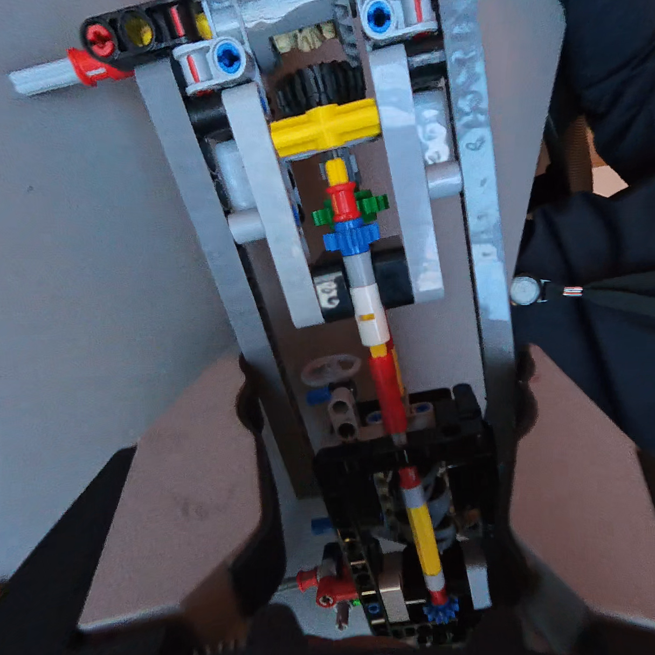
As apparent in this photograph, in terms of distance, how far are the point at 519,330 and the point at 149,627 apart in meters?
0.39

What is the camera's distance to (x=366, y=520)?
0.12 m

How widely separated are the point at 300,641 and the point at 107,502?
0.04 metres

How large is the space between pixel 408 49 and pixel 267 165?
0.129 feet

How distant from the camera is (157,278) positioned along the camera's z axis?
0.14m

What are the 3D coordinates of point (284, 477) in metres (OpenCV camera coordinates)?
(-0.016, 0.061, 0.173)

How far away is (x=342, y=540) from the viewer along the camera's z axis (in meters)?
0.12

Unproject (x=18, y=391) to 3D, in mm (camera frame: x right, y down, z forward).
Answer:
(-73, 17, 117)

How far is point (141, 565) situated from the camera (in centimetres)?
6.7

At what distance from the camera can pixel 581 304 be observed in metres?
0.37

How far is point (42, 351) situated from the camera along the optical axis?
0.395ft

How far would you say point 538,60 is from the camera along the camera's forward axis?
1.231 feet

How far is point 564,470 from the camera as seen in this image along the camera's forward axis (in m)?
0.07

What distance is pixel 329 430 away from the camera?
0.13m

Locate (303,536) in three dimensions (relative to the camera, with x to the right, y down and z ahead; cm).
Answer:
(-0.9, 9.1, 18.1)

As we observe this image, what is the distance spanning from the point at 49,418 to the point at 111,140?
7.5cm

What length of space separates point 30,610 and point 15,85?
0.371 ft
